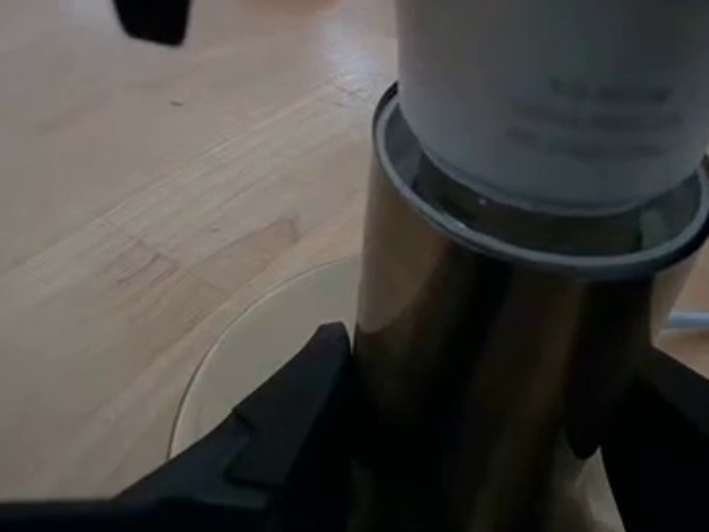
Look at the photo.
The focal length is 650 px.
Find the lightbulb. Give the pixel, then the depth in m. (x=615, y=17), 0.046 metres
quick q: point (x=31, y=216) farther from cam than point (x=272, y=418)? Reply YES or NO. YES
